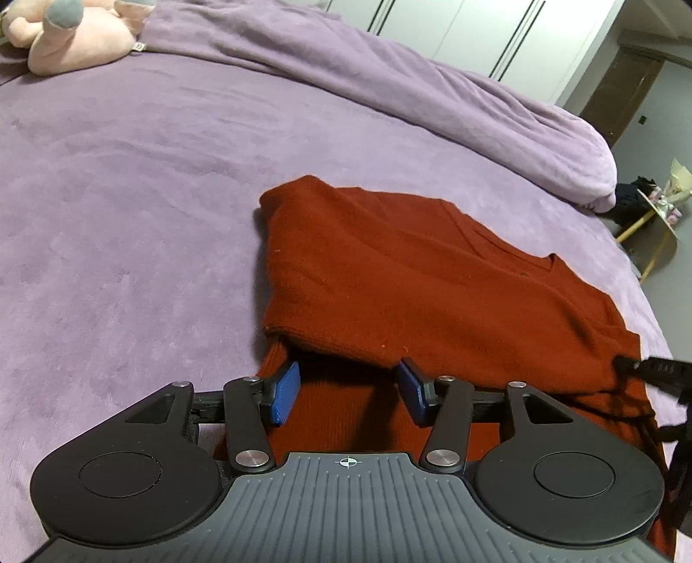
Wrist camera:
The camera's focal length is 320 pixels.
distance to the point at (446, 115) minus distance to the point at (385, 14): -862 mm
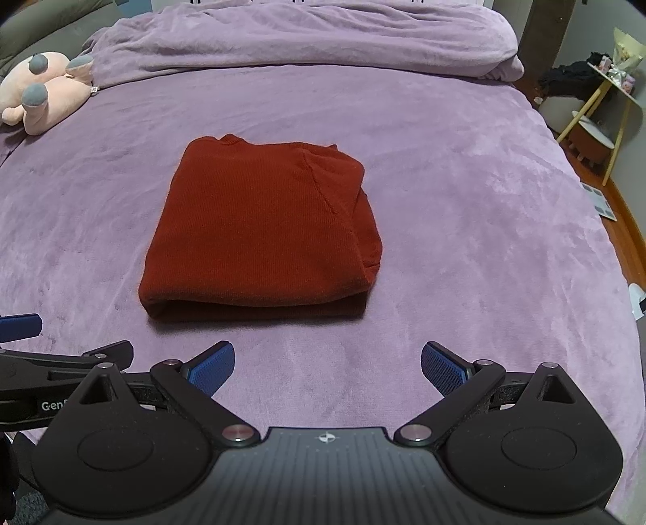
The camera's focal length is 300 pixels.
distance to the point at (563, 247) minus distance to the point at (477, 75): -308 mm
